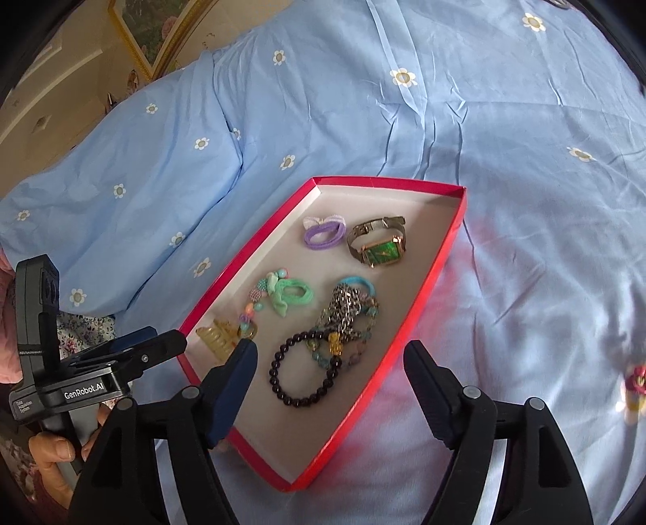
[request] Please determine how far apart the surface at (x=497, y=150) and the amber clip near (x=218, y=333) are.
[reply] 40.2 cm
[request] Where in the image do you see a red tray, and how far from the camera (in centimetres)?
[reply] (x=383, y=222), 24.3 cm
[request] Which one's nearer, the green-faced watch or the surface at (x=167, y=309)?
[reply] The green-faced watch
